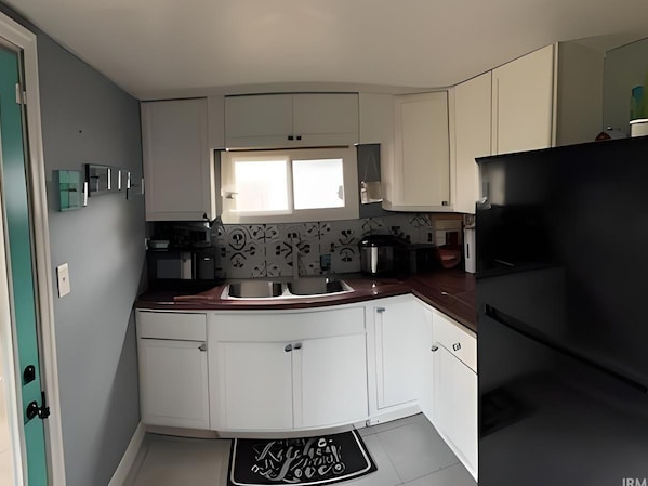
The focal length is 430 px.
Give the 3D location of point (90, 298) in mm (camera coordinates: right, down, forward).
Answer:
(-1041, 246, 1904)

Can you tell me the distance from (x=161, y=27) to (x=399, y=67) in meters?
1.17

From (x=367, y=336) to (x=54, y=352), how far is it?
64.0 inches

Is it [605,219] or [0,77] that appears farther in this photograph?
[0,77]

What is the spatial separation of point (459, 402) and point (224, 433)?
1.39m

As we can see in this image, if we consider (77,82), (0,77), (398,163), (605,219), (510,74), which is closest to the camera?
(605,219)

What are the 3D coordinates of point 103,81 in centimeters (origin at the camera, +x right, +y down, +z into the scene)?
(-109, -79, 210)

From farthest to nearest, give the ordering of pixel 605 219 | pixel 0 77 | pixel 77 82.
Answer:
pixel 77 82
pixel 0 77
pixel 605 219

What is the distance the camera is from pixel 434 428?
267cm

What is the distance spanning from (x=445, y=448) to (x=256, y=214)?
72.4 inches

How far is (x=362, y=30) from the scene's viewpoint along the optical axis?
1646 millimetres

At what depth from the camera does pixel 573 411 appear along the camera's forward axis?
116 cm

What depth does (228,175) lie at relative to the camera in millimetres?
2890

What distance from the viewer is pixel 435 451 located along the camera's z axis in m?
2.47

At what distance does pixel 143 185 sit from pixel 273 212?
839mm

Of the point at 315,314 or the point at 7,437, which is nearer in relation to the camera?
the point at 7,437

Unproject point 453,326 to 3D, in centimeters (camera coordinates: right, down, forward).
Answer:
(65, 42, 218)

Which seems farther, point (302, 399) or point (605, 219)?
point (302, 399)

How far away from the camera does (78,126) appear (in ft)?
5.94

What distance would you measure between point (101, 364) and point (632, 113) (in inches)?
103

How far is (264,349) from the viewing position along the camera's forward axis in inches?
97.8

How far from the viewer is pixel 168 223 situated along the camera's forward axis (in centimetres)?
297

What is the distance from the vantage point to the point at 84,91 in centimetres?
189
